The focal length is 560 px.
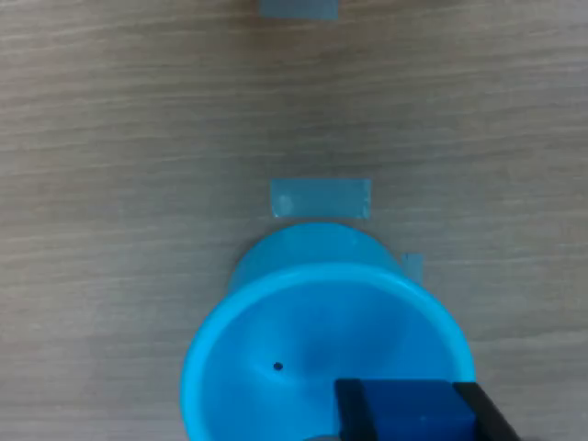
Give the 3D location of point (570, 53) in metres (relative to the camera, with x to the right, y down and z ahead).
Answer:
(0.112, -0.068, 0.230)

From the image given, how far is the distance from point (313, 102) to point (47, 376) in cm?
18.0

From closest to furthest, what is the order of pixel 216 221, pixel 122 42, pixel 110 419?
pixel 122 42 < pixel 216 221 < pixel 110 419

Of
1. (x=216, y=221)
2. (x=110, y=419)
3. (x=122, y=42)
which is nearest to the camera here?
(x=122, y=42)

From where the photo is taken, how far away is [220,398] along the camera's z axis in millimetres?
219

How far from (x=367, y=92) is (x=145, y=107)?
93mm

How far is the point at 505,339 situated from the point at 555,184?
7.7 cm

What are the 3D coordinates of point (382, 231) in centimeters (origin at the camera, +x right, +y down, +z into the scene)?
(4.0, 0.4, 25.2)

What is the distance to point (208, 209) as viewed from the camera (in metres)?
0.248

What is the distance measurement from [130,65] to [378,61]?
0.101 meters

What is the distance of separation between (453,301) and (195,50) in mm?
160

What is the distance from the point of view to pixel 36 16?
22.3cm

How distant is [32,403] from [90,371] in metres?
0.034

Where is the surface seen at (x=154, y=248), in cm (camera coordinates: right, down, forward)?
(-6.2, 1.2, 25.3)

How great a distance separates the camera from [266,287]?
18.1 centimetres

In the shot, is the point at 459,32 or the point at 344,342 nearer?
the point at 459,32

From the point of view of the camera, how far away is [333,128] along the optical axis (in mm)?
238

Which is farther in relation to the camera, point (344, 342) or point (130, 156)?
point (344, 342)

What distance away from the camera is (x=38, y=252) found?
253 mm

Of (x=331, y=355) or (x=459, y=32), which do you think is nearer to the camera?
(x=459, y=32)

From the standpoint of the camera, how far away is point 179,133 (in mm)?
238

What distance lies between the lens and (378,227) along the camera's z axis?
252 mm

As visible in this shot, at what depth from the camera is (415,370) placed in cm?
22.9
